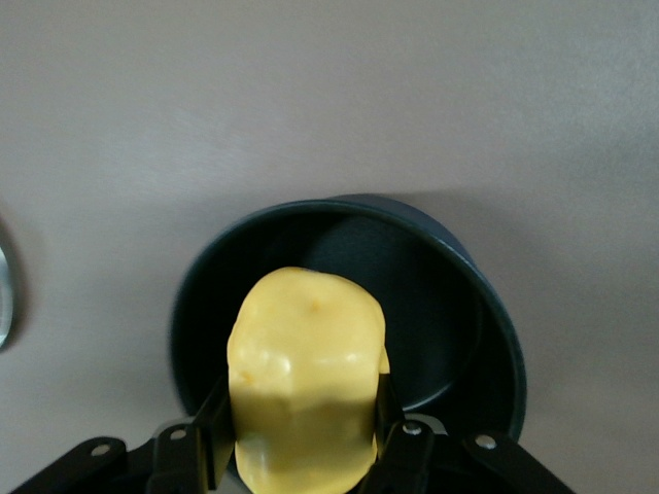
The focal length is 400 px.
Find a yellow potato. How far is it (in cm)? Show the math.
Position in the image: (307, 355)
Opposite edges: (229, 380), (377, 380)
Apparent size = 377 - 229 = 148 px
True size: about 5.4 cm
Depth = focal length * true size / apparent size = 400 * 5.4 / 148 = 14.6 cm
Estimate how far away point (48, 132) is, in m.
0.30
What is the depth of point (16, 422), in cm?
38.4
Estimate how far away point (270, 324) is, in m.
0.15
